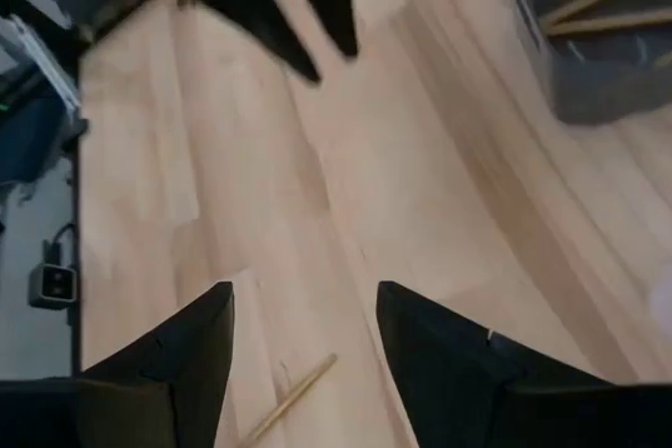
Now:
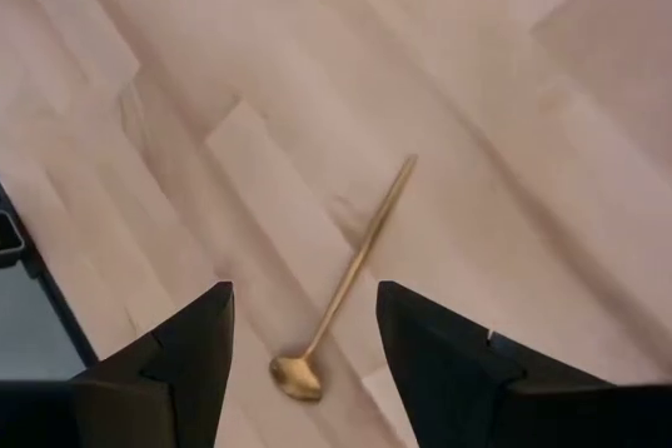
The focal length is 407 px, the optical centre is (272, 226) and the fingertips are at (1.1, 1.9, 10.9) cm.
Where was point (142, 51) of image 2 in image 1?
[202, 207]
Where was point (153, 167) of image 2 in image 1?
[178, 284]
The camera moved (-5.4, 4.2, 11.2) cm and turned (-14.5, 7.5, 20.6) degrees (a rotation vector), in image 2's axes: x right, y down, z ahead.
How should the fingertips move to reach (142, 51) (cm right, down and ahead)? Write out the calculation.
Match in image 1: (202, 207)
Lens distortion: small
Without the rotation = (202, 207) rotated by (14.5, -7.5, -20.6) degrees = (121, 138)
Shift in y = 138 − 51 = 87 px
Pixels from centre = 138 − 226 = -88 px
Depth = (focal length × move down − pixels from centre × move ahead) / shift = (407 × 4.2 − (-88) × 11.2) / 87 = (1709.4 − (-985.6)) / 87 = 2695 / 87 = 31.0 cm
Right of the camera = (x − centre x) × depth / focal length = (142 − 272) × 31.0 / 407 = -9.9 cm
Down from the camera = (y − centre y) × depth / focal length = (51 − 226) × 31.0 / 407 = -13.3 cm
From the fingertips = (right, down, depth) − fingertips = (-9.9, -13.3, 31.0) − (1.1, 1.9, 10.9) = (-11.0, -15.2, 20.1) cm
Would the fingertips close on that exact spot? no
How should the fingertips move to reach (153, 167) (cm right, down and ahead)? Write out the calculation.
Match in image 1: (178, 284)
Lens distortion: small
Without the rotation = (178, 284) rotated by (14.5, -7.5, -20.6) degrees = (131, 223)
Shift in y = 223 − 167 = 56 px
Pixels from centre = 223 − 226 = -3 px
Depth = (focal length × move down − pixels from centre × move ahead) / shift = (407 × 4.2 − (-3) × 11.2) / 56 = (1709.4 − (-33.6)) / 56 = 1743 / 56 = 31.1 cm
Right of the camera = (x − centre x) × depth / focal length = (153 − 272) × 31.1 / 407 = -9.1 cm
Down from the camera = (y − centre y) × depth / focal length = (167 − 226) × 31.1 / 407 = -4.5 cm
From the fingertips = (right, down, depth) − fingertips = (-9.1, -4.5, 31.1) − (1.1, 1.9, 10.9) = (-10.2, -6.4, 20.2) cm
Would the fingertips close on that exact spot? no
